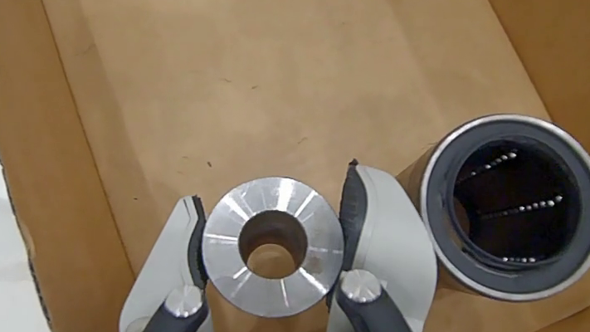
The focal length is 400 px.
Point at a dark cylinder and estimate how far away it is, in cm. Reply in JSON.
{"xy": [508, 197], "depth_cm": 13.3}
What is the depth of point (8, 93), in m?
0.138
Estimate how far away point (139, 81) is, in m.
0.190
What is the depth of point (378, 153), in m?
0.178
